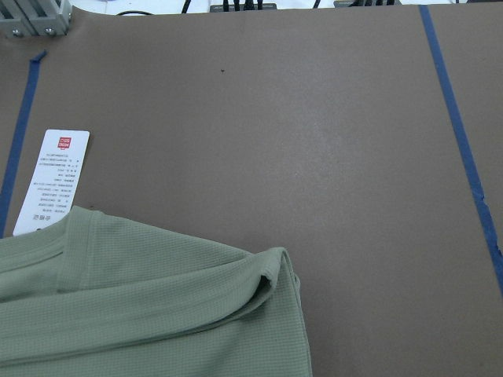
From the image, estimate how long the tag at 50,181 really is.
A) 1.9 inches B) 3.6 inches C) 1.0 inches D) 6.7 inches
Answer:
B) 3.6 inches
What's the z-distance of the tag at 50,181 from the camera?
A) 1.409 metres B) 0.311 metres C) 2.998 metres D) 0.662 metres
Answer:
B) 0.311 metres
